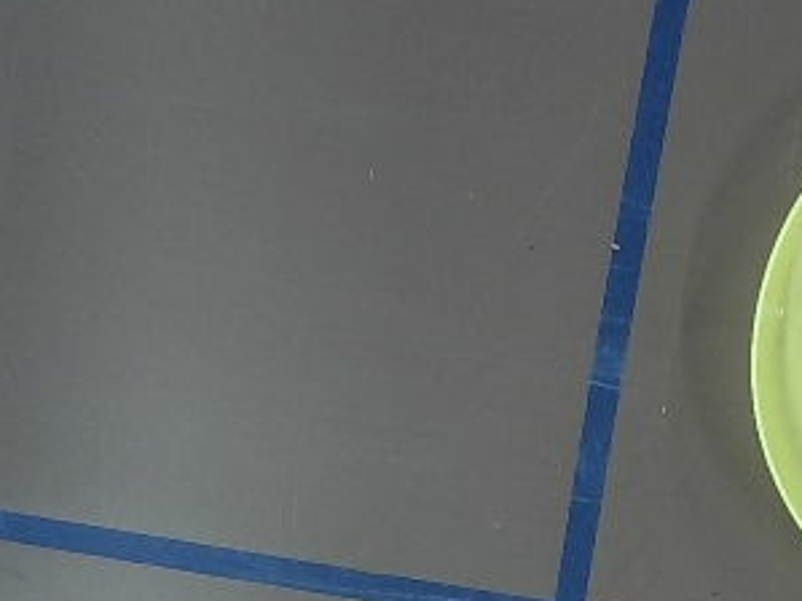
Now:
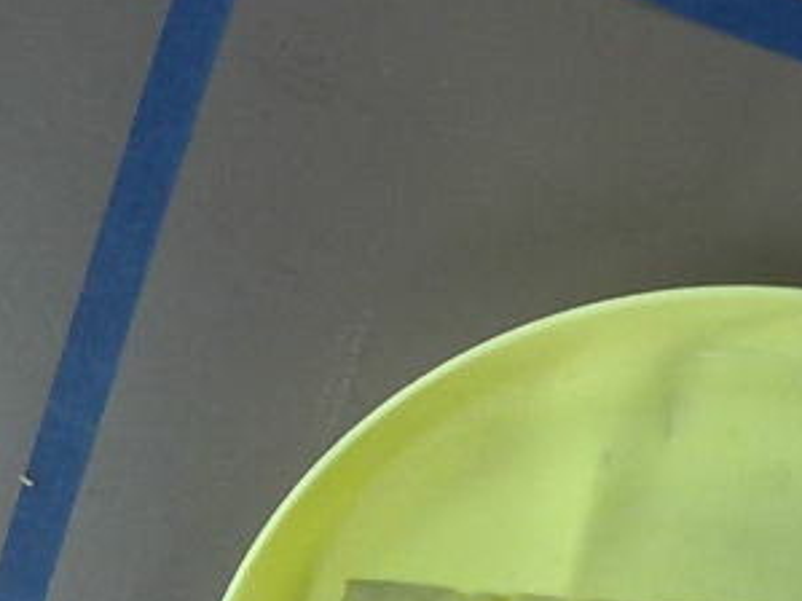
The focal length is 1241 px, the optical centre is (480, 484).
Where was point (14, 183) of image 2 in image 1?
[587, 74]
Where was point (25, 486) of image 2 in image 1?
[615, 250]
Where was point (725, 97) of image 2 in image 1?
out of view
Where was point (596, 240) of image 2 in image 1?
out of view
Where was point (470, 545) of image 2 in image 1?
out of view
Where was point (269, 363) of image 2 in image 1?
[747, 149]
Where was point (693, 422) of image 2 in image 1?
out of view
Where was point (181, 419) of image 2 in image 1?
[700, 192]
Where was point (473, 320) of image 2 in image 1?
out of view
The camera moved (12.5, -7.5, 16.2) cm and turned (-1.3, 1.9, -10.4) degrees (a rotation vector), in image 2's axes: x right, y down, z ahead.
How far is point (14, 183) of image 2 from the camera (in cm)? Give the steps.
In image 1: (587, 74)
Lens distortion: small
Without the rotation = (587, 74) rotated by (1.3, -1.9, 10.4) degrees = (622, 67)
Shift in x = 622 − 14 = 608 px
Pixels from centre = 622 − 480 = 142 px
Depth = (focal length × move right − pixels from centre × move ahead) ÷ shift = (1241 × 12.5 − 142 × 16.2) ÷ 608 = (15512.5 − 2300.4) ÷ 608 = 13212.1 ÷ 608 = 21.7 cm
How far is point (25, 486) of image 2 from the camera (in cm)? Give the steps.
In image 1: (615, 250)
Lens distortion: small
Without the rotation = (615, 250) rotated by (1.3, -1.9, 10.4) degrees = (617, 246)
Shift in x = 617 − 25 = 592 px
Pixels from centre = 617 − 480 = 137 px
Depth = (focal length × move right − pixels from centre × move ahead) ÷ shift = (1241 × 12.5 − 137 × 16.2) ÷ 592 = (15512.5 − 2219.4) ÷ 592 = 13293.1 ÷ 592 = 22.5 cm
